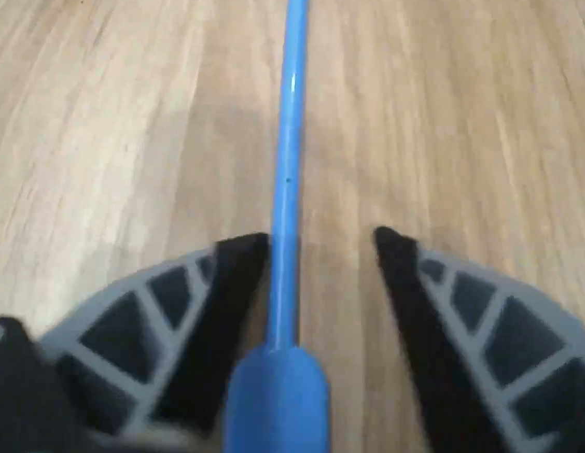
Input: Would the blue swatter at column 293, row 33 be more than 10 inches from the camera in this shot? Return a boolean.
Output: false
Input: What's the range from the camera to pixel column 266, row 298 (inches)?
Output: 4.9 inches.
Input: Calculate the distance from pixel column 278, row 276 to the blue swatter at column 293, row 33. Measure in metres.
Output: Straight line: 0.080 metres.
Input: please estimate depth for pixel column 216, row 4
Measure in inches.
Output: Depth: 6.2 inches.
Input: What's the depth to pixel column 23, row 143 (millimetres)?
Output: Roughly 133 millimetres.
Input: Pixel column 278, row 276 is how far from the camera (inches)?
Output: Looks like 4.9 inches.
